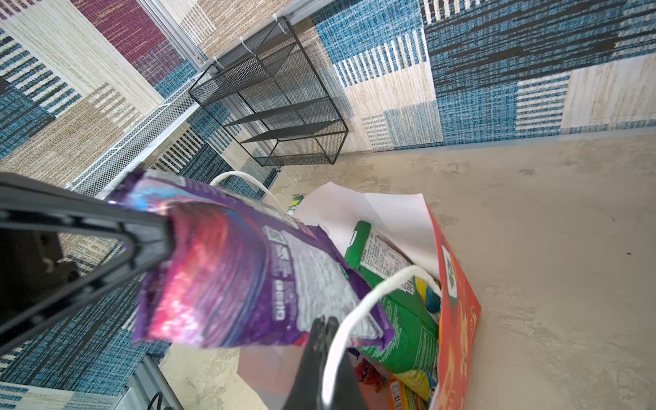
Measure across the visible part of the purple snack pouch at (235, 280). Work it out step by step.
True size ≈ 7.1 cm
Edge pixels: (228, 346), (244, 197)
Apparent size = √((244 - 228)² + (346 - 197)²) = 150 px
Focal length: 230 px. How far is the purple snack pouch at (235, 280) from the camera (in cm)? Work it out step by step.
Distance from the camera = focal length · true size / apparent size = 230 · 7.1 / 150 = 10.9 cm
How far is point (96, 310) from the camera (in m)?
0.587
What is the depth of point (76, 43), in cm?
53.7
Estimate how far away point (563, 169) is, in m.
0.401
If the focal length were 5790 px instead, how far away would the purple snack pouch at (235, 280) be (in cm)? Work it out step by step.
Distance from the camera = focal length · true size / apparent size = 5790 · 7.1 / 150 = 274.1 cm
